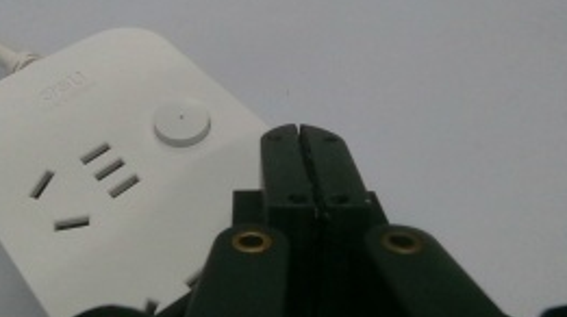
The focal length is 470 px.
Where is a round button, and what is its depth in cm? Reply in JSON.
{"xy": [181, 116], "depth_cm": 12.1}
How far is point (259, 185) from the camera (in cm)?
10.0
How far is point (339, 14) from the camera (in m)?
0.204
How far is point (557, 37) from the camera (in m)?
0.200
